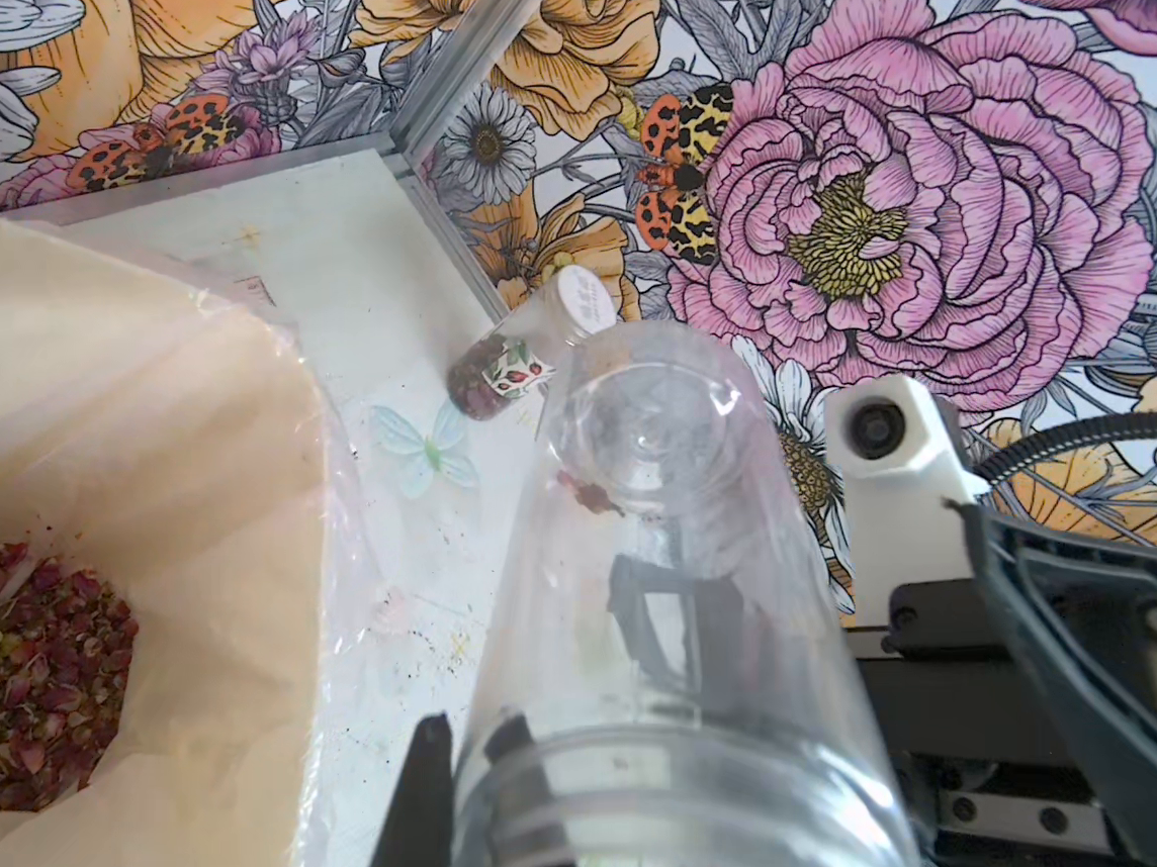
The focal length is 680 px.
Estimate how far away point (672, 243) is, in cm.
68.3
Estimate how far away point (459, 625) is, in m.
0.55
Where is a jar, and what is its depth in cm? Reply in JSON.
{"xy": [563, 314], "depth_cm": 54.7}
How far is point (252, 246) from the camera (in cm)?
60.0
